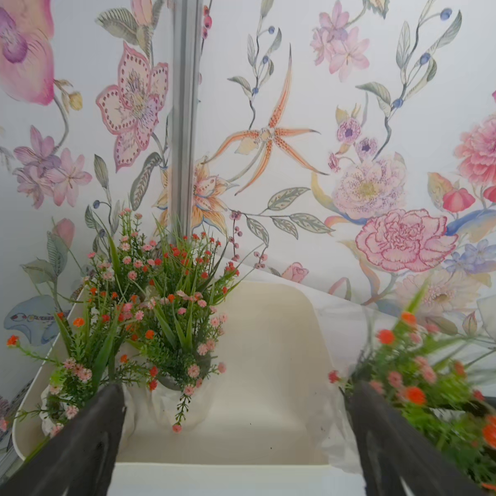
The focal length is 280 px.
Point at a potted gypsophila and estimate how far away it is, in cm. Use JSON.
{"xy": [182, 320], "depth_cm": 31.3}
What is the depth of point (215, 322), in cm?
31.5
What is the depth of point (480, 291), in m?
0.514
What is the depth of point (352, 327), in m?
0.536
